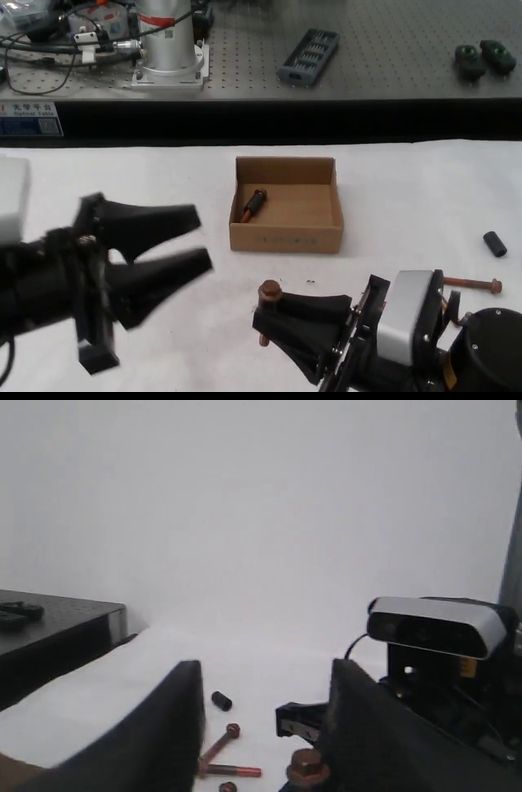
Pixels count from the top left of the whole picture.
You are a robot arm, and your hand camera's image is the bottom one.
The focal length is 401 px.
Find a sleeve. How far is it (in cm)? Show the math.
Location: (221, 701)
Endpoints: (211, 694), (231, 708)
Span in the image = sqrt((231 - 211)^2 + (708 - 694)^2) = 24 px
Physical span: about 3.9 cm
Depth = focal length * physical span / span in the image = 401 * 3.9 / 24 = 65.2 cm
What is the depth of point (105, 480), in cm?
91.6
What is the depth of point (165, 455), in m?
0.870
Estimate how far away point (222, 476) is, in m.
0.848
